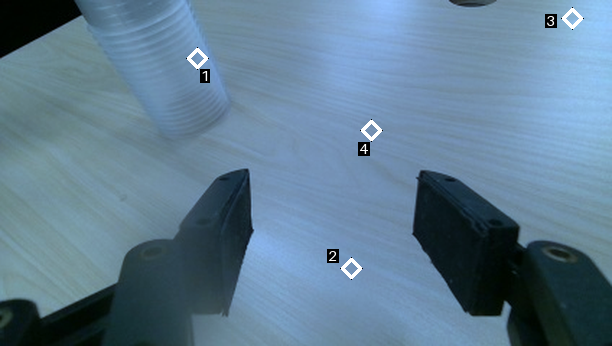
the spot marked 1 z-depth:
0.230 meters
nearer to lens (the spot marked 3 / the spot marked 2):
the spot marked 2
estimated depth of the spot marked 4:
0.231 meters
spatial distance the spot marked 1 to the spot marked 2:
0.182 meters
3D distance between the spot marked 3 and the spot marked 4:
0.221 meters
